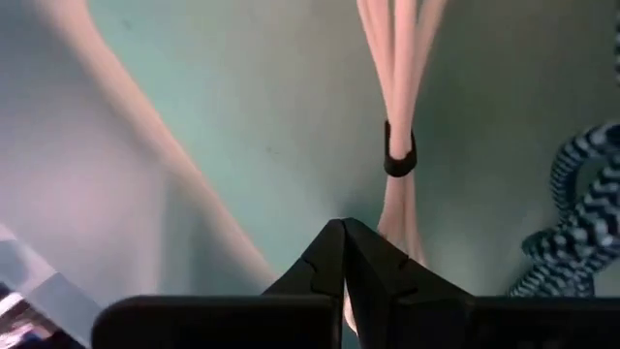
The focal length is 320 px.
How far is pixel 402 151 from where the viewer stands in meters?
0.086

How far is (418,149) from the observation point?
3.64 inches

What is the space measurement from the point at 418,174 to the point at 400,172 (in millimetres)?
11

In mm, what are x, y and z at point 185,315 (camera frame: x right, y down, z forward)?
(-14, 15, 35)

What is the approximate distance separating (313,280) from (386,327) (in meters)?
0.018

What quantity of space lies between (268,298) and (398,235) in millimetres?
75

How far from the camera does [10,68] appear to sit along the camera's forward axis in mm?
130

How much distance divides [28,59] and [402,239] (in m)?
0.159

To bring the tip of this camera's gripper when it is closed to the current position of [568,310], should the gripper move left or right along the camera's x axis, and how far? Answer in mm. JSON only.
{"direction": "right", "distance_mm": 18}

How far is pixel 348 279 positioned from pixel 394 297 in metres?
0.035

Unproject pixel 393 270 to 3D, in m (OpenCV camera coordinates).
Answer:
(0.018, 0.020, 0.067)

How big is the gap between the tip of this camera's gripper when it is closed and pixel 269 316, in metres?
0.076

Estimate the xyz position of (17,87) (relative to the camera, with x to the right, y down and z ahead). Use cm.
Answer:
(-12.8, -3.9, 13.5)

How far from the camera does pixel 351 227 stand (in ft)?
0.313

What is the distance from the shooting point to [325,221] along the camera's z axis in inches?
4.52

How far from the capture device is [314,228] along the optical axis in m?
0.118

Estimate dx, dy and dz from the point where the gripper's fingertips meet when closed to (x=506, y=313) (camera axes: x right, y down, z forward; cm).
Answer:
(1.1, -0.3, -7.5)

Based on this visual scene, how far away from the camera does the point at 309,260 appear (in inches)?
2.83

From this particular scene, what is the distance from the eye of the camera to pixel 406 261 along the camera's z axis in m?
0.072

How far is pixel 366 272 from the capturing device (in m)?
0.074
